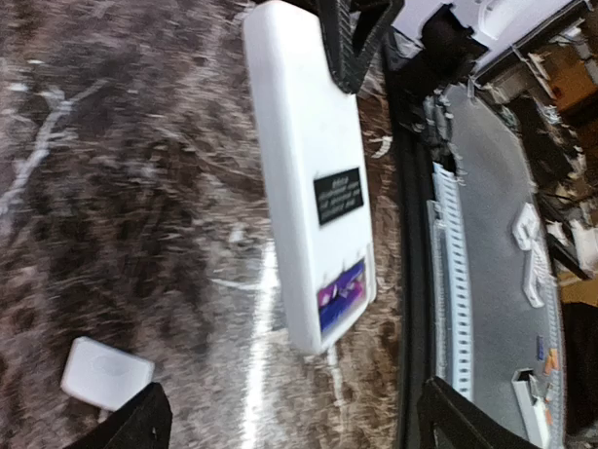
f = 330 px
[request] Could you estimate how far the spot at column 479, row 365 is from the camera?
(a) 20.9 cm
(b) 34.0 cm
(c) 55.3 cm
[reply] (b)
[request] Could you estimate how far the spot at column 169, row 308 is from the camera?
(a) 9.2 cm
(b) 19.9 cm
(c) 43.3 cm
[reply] (b)
[request] Could you estimate how far the spot at column 215, row 42 is from the camera?
(a) 30.6 cm
(b) 49.6 cm
[reply] (a)
[request] Could you estimate how far the spot at column 13, row 90 is from the camera?
(a) 38.7 cm
(b) 17.9 cm
[reply] (b)
[request] Could you estimate how far the spot at column 334, row 13 is from the camera?
(a) 33.4 cm
(b) 18.7 cm
(c) 10.5 cm
(d) 59.6 cm
[reply] (c)
[request] Could you estimate how far the spot at column 113, row 31 is from the camera?
(a) 17.2 cm
(b) 12.1 cm
(c) 34.9 cm
(d) 24.5 cm
[reply] (d)
[request] Depth to the spot at column 514, row 242, please.
(a) 50.3 cm
(b) 77.5 cm
[reply] (a)
